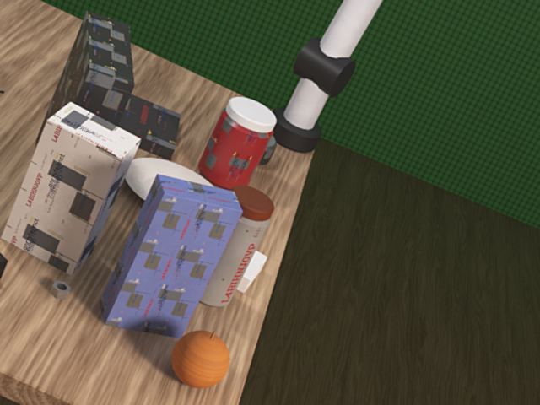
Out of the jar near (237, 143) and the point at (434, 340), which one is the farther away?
The point at (434, 340).

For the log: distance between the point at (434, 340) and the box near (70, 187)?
2.30 metres.

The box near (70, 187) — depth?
1.46 metres.

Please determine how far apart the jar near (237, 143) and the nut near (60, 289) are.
0.44 metres.

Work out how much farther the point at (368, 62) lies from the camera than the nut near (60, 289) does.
2.90 metres.

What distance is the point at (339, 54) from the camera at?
2.00 metres.

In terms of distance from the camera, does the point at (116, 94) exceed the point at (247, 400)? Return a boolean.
False

